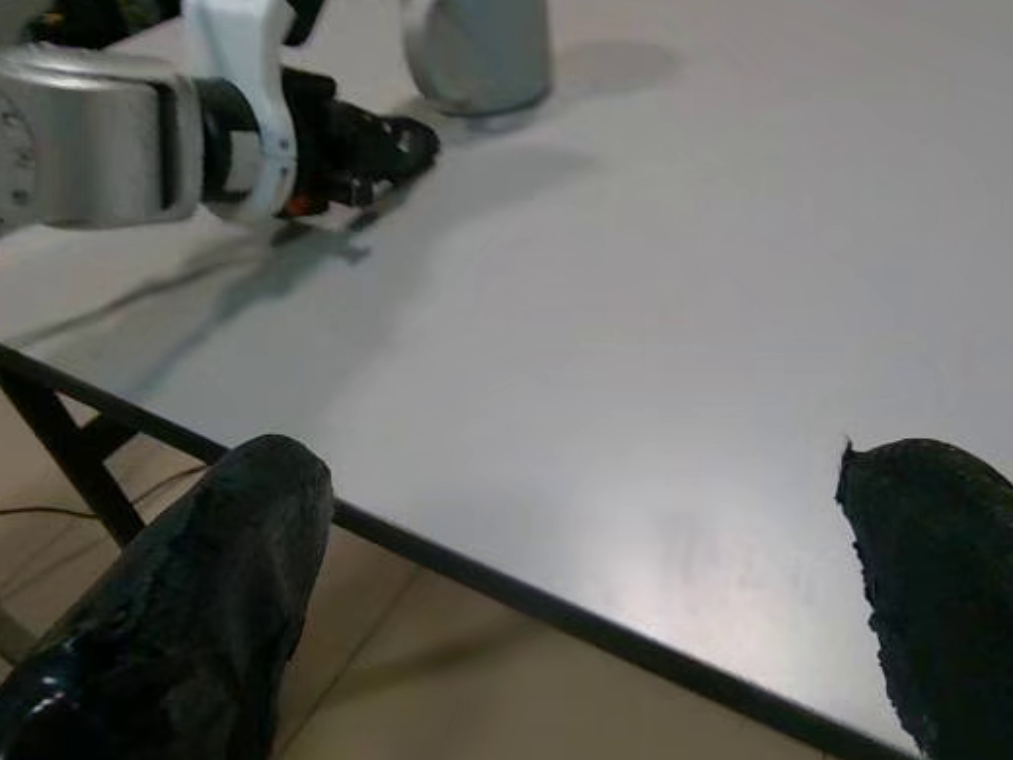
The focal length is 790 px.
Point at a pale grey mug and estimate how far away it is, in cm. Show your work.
Location: (470, 4)
Edge pixels: (404, 36), (548, 24)
Span in the image = sqrt((548 - 404)**2 + (36 - 24)**2) = 144 px
Actual span ~ 7.8 cm
Depth = focal length * actual span / span in the image = 790 * 7.8 / 144 = 42.8 cm
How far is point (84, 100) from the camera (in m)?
0.271
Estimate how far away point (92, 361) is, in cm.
34.7
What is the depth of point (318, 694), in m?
0.873
